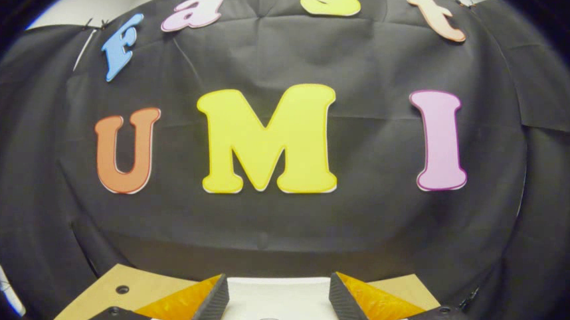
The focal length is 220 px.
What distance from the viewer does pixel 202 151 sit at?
534mm

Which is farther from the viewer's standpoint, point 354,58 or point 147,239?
point 147,239

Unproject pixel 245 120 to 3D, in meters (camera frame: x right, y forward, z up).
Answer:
(-0.097, 0.517, 0.114)

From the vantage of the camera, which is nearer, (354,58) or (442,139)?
(442,139)

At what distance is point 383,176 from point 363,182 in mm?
54

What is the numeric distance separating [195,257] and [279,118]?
522mm

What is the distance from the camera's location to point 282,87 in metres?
0.508

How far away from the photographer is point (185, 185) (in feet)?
1.775

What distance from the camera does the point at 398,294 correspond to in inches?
18.12

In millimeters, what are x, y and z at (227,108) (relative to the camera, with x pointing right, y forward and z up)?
(-146, 519, 153)

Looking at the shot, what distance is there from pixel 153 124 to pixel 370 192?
64.9cm

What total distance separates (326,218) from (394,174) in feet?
0.714

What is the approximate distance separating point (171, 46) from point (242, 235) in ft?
2.393

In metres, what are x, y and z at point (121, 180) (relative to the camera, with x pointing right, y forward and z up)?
(-0.537, 0.540, -0.057)

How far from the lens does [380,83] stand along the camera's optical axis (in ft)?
1.588

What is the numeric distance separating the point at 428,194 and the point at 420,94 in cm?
30.1

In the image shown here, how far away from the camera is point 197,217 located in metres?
0.542

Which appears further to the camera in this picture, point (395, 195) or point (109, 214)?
point (109, 214)

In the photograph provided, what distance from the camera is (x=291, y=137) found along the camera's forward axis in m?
0.511

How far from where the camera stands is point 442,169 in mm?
443

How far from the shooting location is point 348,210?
0.505m
